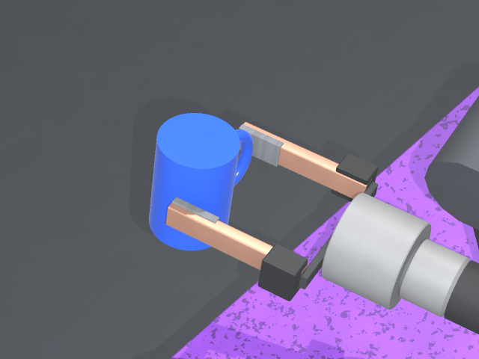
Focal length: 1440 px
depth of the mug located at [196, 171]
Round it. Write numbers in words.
One hundred ten centimetres.
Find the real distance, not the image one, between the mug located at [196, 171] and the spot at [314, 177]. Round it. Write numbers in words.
Twelve centimetres.
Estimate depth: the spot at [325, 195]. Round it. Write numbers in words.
Two hundred eighteen centimetres.
